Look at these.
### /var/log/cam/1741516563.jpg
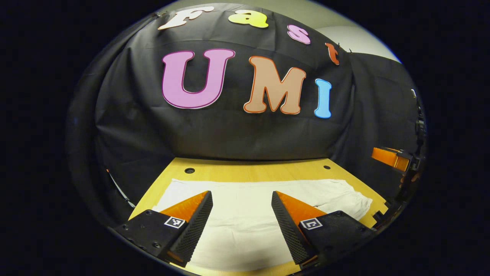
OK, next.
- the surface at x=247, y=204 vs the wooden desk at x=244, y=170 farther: The wooden desk at x=244, y=170.
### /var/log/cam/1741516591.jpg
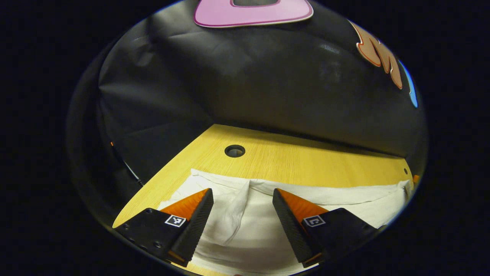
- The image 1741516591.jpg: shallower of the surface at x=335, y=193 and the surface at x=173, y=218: The surface at x=173, y=218.
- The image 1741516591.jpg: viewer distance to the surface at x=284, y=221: 89 millimeters.
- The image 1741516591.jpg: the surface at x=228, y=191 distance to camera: 202 millimeters.
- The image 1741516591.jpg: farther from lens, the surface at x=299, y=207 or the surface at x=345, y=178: The surface at x=345, y=178.
